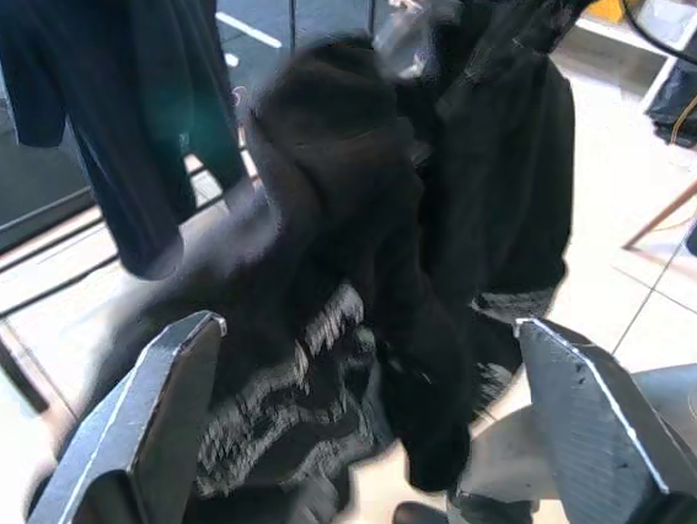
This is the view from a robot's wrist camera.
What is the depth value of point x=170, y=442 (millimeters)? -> The camera is 77 millimeters from point x=170, y=442.
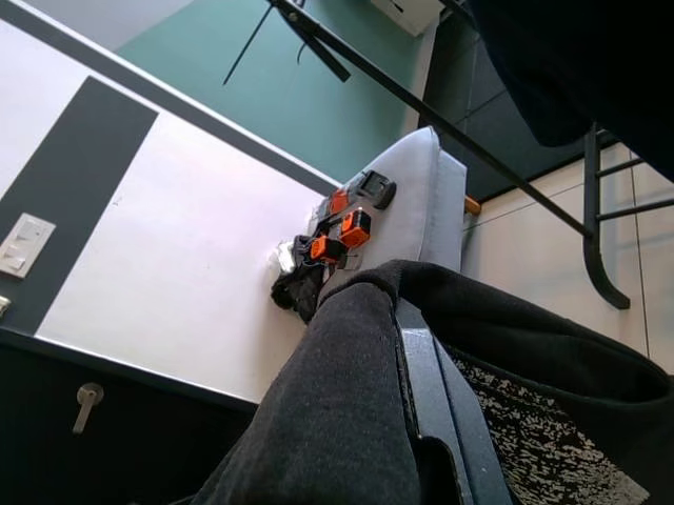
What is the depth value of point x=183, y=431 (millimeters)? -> The camera is 1208 millimeters from point x=183, y=431.
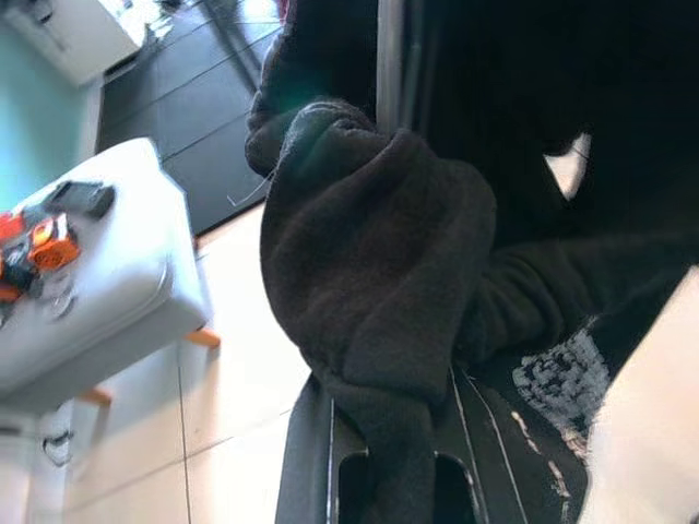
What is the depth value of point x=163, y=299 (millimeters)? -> The camera is 830 millimeters from point x=163, y=299.
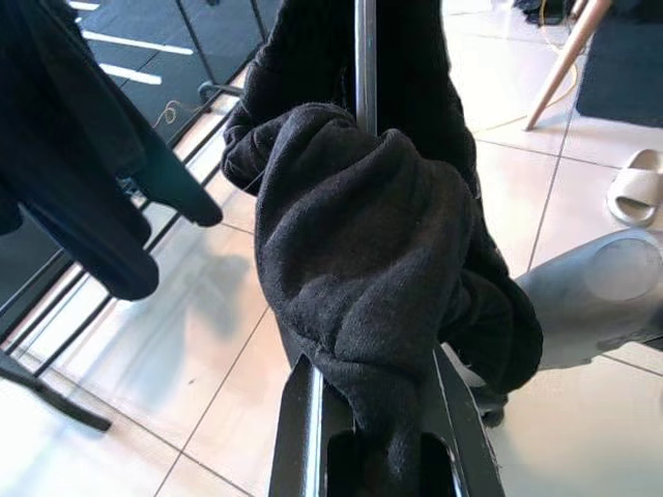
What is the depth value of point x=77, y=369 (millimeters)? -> The camera is 1051 millimeters from point x=77, y=369.
